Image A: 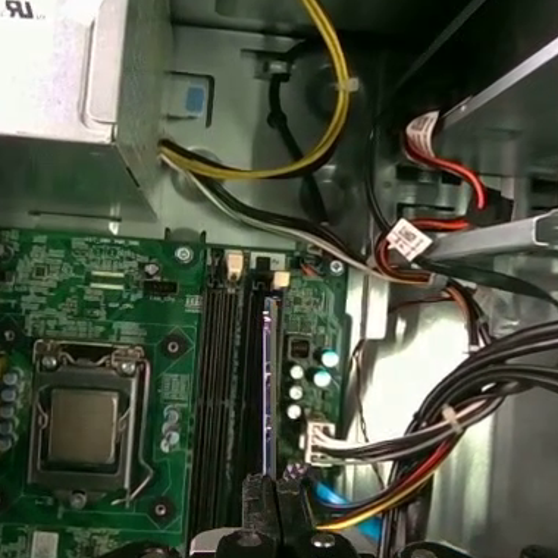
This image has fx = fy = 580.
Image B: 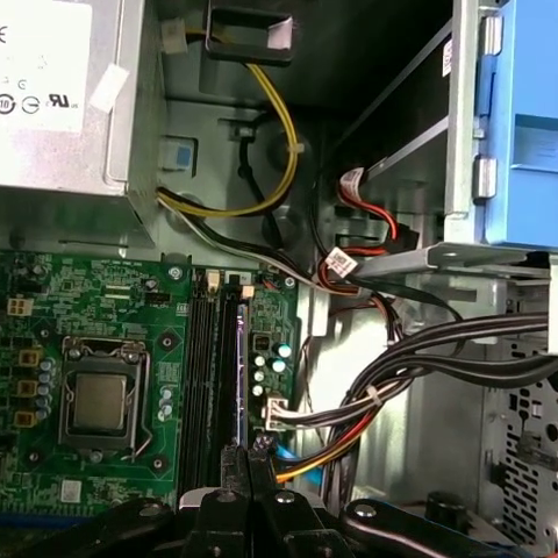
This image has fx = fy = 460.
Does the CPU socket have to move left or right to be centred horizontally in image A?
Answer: right
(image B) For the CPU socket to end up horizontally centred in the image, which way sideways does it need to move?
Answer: right
